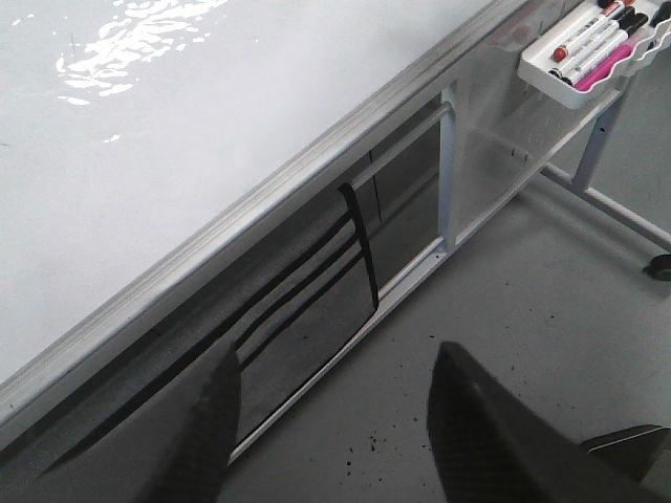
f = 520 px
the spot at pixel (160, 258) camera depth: 324mm
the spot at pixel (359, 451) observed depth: 1023mm
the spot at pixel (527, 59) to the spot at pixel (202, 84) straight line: 388mm
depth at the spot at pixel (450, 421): 99mm
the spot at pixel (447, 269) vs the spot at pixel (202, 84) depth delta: 884mm
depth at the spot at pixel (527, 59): 559mm
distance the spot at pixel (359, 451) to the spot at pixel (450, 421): 1007mm
